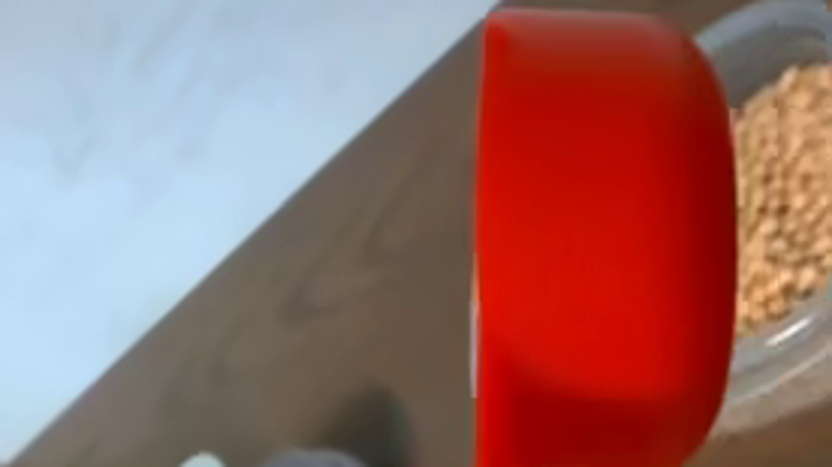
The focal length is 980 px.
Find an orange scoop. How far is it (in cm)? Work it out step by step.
Position in the image: (604, 161)
Edge pixels: (481, 362), (728, 365)
Size in the image = √((728 - 481)² + (365 - 362)²) = 247 px
True size ≈ 2.6 cm
Depth = focal length × true size / size in the image = 980 × 2.6 / 247 = 10.3 cm
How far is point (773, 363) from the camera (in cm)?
25.5
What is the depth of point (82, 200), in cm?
73.2
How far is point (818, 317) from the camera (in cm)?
24.7
